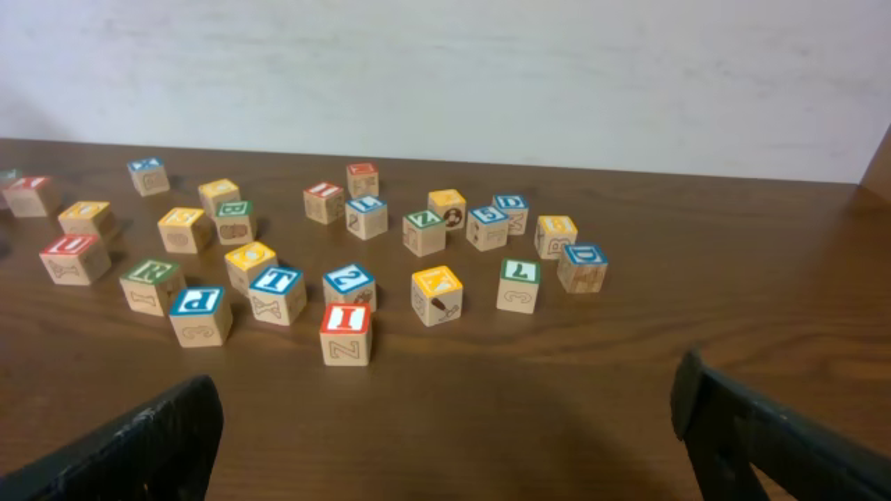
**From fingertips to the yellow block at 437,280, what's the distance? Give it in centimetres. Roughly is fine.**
24

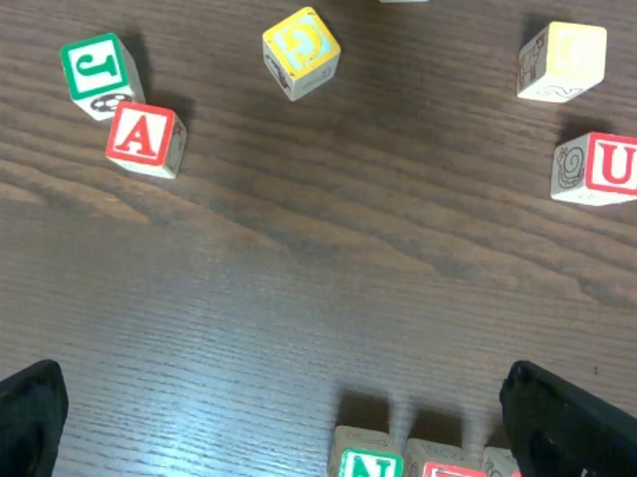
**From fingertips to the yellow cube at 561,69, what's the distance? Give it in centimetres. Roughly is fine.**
23

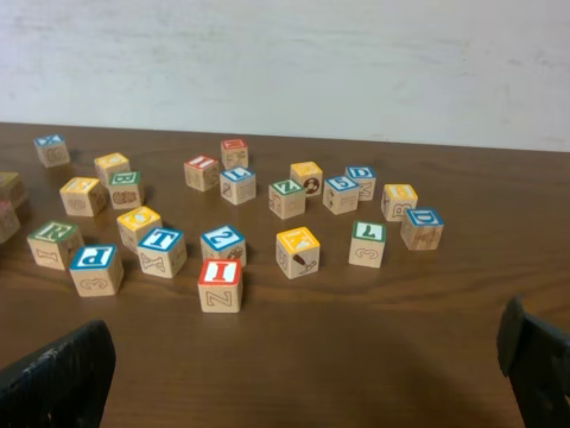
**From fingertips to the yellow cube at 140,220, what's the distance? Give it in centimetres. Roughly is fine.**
30

